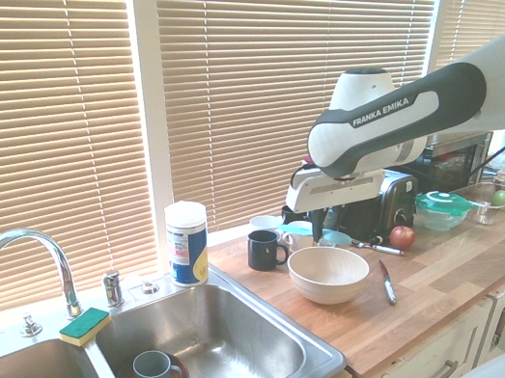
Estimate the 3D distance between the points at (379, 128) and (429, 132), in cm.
5.8
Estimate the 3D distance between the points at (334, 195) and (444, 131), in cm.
31.7
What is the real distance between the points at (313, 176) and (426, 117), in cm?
28.7
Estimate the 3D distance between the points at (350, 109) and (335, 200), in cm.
18.9
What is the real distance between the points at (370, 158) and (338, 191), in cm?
19.2
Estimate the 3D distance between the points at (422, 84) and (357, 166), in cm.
15.2
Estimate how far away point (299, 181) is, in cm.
71.5
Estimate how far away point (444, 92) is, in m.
0.408
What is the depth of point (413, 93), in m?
0.437
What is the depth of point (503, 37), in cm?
38.6
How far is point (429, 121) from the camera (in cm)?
42.9
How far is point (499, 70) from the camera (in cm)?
37.9
